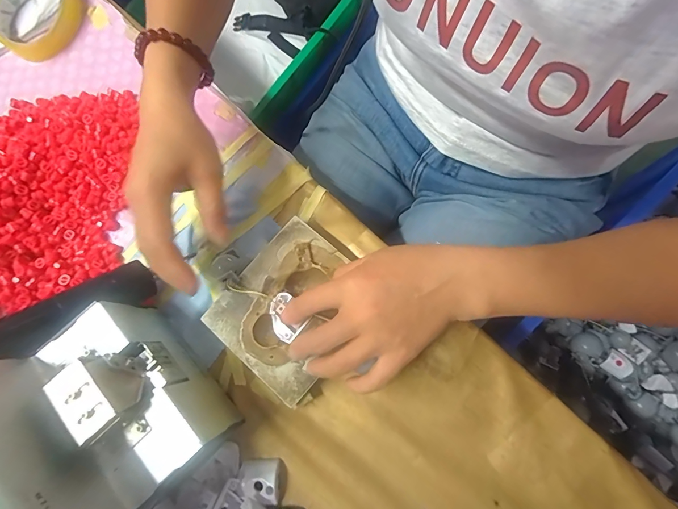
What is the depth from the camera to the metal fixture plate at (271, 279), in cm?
29.2
